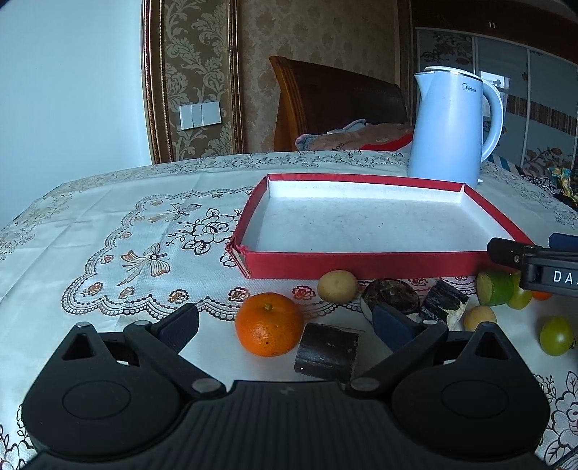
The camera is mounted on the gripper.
If a spotlight sweeping sideways lit the white electric kettle at pixel (452, 127) first and then the yellow fruit at pixel (338, 286), which way was it moving, right or left? Format: JSON -> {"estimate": "left"}
Which half of the picture would contain the dark round fruit at pixel (390, 295), right or left, after a flip that keeps the left and right edges where they are? Format: JSON -> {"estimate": "right"}
Were the white electric kettle at pixel (452, 127) swapped with the orange mandarin at pixel (269, 324), would the white electric kettle at pixel (452, 127) move toward the left side of the frame? Format: JSON -> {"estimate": "yes"}
If the camera were focused on the white electric kettle at pixel (452, 127), would switching to the wooden chair at pixel (325, 101) mean focusing nearer? Format: JSON -> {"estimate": "no"}
